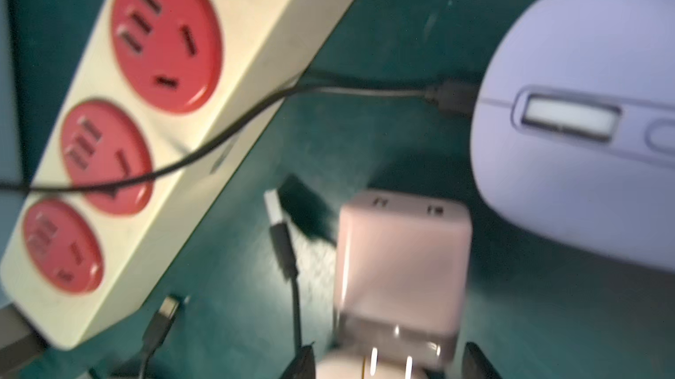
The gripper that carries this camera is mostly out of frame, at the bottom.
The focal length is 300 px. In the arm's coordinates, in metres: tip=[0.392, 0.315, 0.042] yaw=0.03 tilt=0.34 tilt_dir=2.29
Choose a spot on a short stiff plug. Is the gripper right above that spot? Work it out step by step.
Short stiff plug: pixel (451, 96)
Going straight down, the gripper lands at: (388, 352)
Error right in the image: about 0.016 m
Error up in the image: about 0.081 m
Image right, in the arm's axes = (cos(yaw), sin(yaw)) = (cos(0.03), sin(0.03)) = (1.000, 0.030)
Image up, in the arm's axes = (-sin(yaw), cos(yaw)) = (-0.030, 1.000)
Move = error right * image right + error up * image up = 0.016 * (1.000, 0.030) + 0.081 * (-0.030, 1.000) = (0.014, 0.081) m
Goal = tip + move = (0.392, 0.315) + (0.014, 0.081) = (0.406, 0.396) m
Distance to move = sqrt(0.014^2 + 0.081^2) = 0.082 m
Lined up (within 0.02 m)? 0.082 >= 0.02, so no
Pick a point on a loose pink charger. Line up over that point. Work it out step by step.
Loose pink charger: pixel (401, 265)
Going straight down, the gripper lands at: (388, 352)
Error right in the image: about 0.005 m
Error up in the image: about 0.035 m
Image right, in the arm's axes = (cos(yaw), sin(yaw)) = (cos(0.03), sin(0.03)) = (1.000, 0.030)
Image up, in the arm's axes = (-sin(yaw), cos(yaw)) = (-0.030, 1.000)
Move = error right * image right + error up * image up = 0.005 * (1.000, 0.030) + 0.035 * (-0.030, 1.000) = (0.004, 0.035) m
Goal = tip + move = (0.392, 0.315) + (0.004, 0.035) = (0.396, 0.350) m
Distance to move = sqrt(0.004^2 + 0.035^2) = 0.035 m
Already lined up (within 0.02 m)? 0.035 >= 0.02, so no
